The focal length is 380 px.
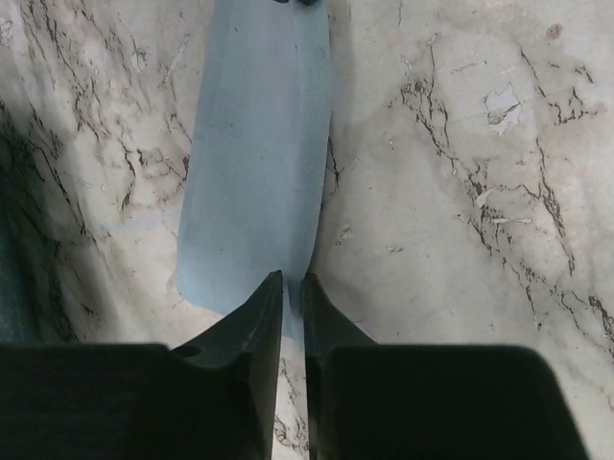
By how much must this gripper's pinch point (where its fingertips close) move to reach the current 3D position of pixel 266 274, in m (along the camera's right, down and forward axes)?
(-0.011, -0.002, 0.006)

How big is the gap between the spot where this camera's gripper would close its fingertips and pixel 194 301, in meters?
0.051

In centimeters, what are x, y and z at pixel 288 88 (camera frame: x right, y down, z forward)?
(-0.7, -4.9, 12.5)

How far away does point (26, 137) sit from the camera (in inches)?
6.84

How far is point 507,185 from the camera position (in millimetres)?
127

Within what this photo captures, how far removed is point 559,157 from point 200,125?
12.9 centimetres

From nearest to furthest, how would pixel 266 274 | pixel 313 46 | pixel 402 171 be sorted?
pixel 313 46 → pixel 402 171 → pixel 266 274

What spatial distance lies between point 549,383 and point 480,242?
4.33 inches

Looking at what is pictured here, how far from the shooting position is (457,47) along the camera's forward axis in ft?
0.399

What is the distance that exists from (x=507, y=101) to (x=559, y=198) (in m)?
0.037

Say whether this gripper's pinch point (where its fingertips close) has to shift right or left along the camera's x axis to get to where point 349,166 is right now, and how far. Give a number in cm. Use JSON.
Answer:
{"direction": "right", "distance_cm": 2.1}

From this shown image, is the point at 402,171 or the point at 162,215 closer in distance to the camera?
the point at 402,171

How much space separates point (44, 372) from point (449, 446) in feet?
0.110

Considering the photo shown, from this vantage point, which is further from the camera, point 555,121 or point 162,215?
point 162,215

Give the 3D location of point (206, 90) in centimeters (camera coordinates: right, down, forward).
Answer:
(-4.0, -5.6, 14.6)

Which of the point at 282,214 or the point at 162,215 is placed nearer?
the point at 282,214

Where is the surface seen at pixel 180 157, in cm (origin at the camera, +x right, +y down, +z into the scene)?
(-5.4, -3.2, 15.6)

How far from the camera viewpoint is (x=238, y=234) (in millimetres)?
154

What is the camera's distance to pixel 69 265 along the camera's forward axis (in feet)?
0.604

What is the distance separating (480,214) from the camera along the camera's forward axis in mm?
131

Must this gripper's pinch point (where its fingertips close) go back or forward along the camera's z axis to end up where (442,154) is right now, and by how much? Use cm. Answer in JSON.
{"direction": "back", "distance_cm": 1.9}

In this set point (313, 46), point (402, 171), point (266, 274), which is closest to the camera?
point (313, 46)

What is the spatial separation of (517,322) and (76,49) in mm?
207

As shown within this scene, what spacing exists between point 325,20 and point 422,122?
0.046m

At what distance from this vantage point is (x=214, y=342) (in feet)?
0.263

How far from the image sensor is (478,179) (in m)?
0.129

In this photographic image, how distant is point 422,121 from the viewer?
0.129 metres
